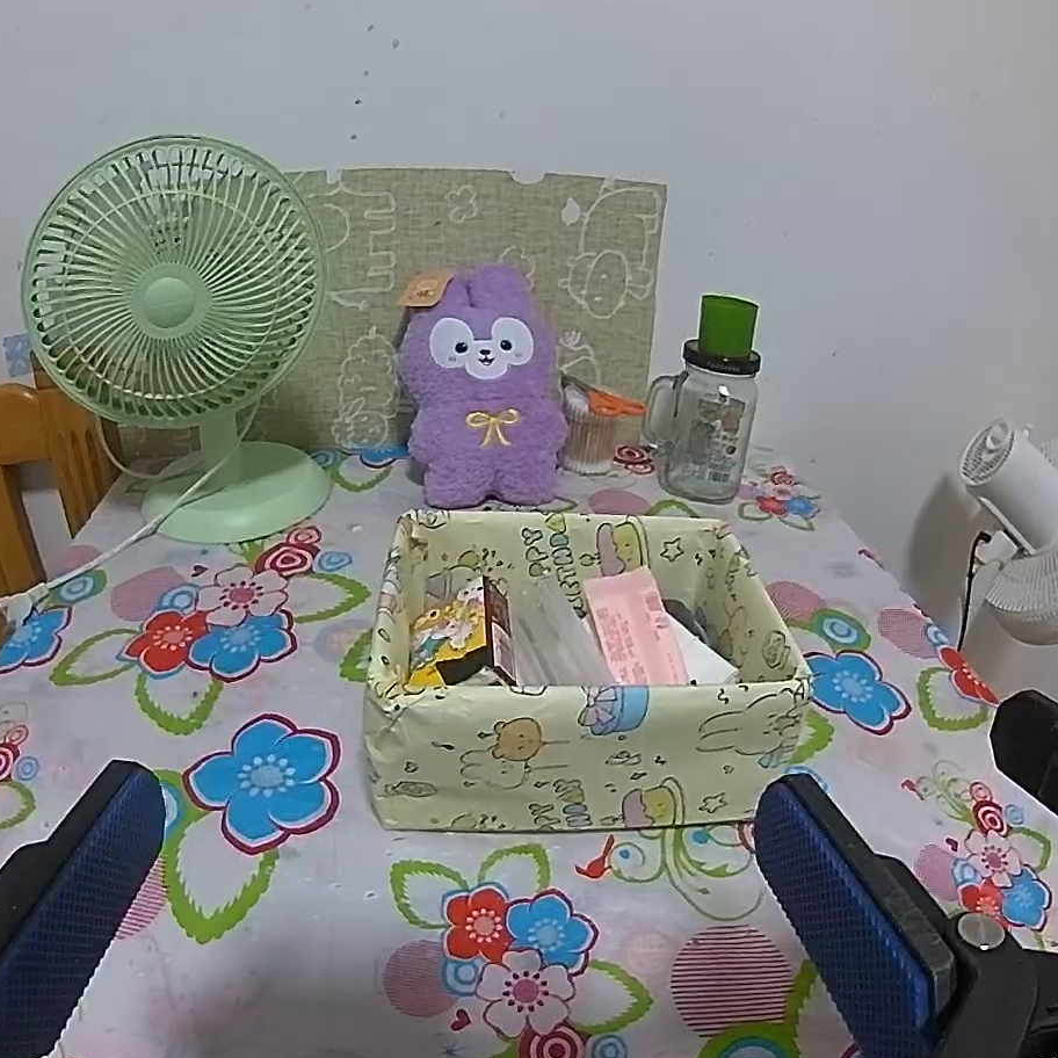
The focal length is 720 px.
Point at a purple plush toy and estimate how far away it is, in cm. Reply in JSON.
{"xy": [477, 386], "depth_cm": 59.0}
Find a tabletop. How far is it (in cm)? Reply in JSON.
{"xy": [332, 914], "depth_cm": 29.3}
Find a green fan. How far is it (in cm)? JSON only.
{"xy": [175, 334], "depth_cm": 43.1}
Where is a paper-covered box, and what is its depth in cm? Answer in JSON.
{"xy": [564, 752], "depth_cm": 28.8}
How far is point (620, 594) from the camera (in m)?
0.37
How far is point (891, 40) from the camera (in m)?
0.51
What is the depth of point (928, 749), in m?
0.37
